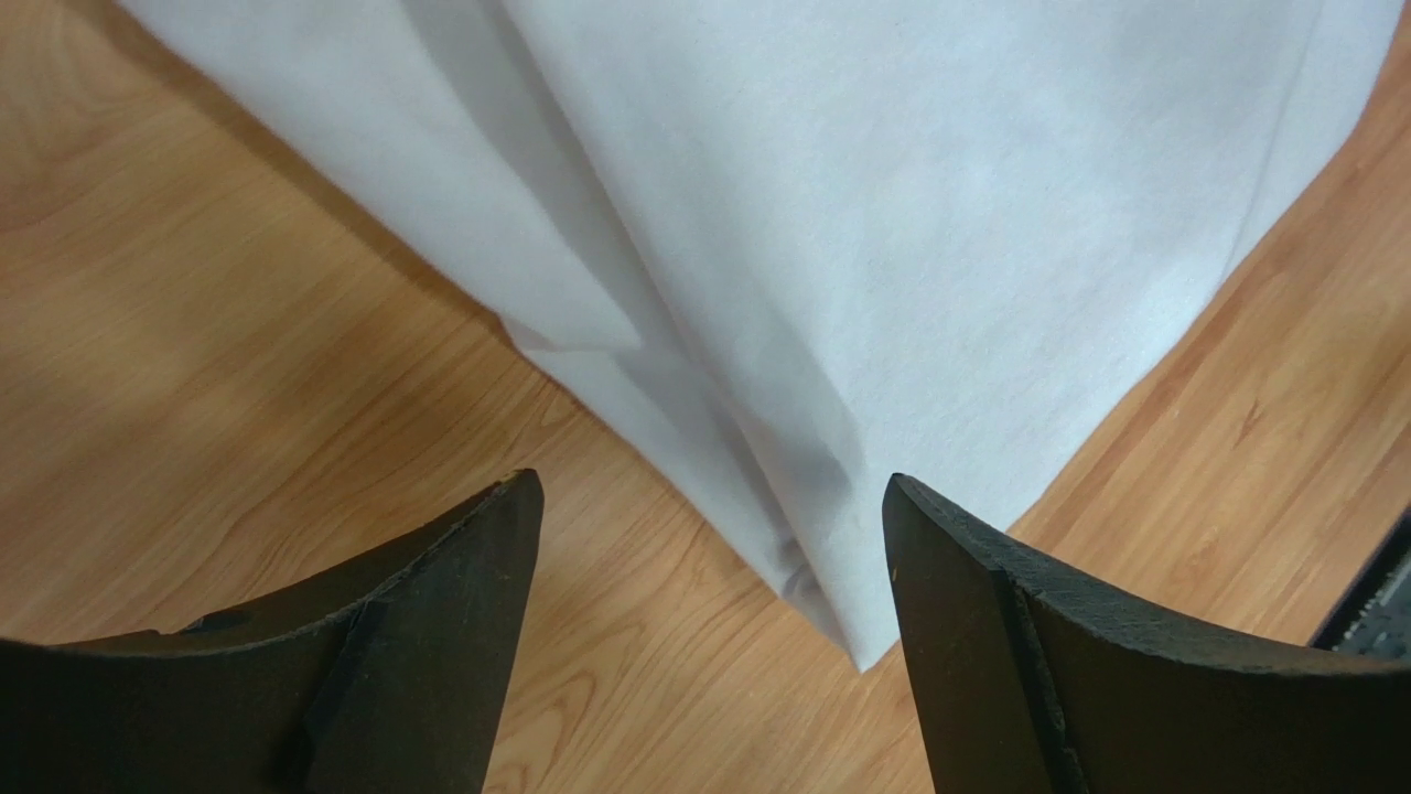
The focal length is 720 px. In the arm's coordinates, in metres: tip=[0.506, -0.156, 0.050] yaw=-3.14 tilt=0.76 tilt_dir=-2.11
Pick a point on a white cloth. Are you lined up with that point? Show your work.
White cloth: pixel (844, 227)
Where the gripper would land, going straight down: (664, 458)
Gap right in the image ~ 0.028 m
Gap up in the image ~ 0.054 m
Image right, in the arm's axes = (cos(yaw), sin(yaw)) = (cos(-3.14), sin(-3.14)) = (-1.000, -0.002)
Image up, in the arm's axes = (-sin(yaw), cos(yaw)) = (0.002, -1.000)
Move = gap right * image right + gap up * image up = 0.028 * (-1.000, -0.002) + 0.054 * (0.002, -1.000) = (-0.028, -0.054) m
Goal = tip + move = (0.506, -0.156) + (-0.028, -0.054) = (0.478, -0.210) m
Distance to move = sqrt((-0.028)**2 + (-0.054)**2) = 0.061 m
Lined up (within 0.02 m)? 0.061 >= 0.02, so no
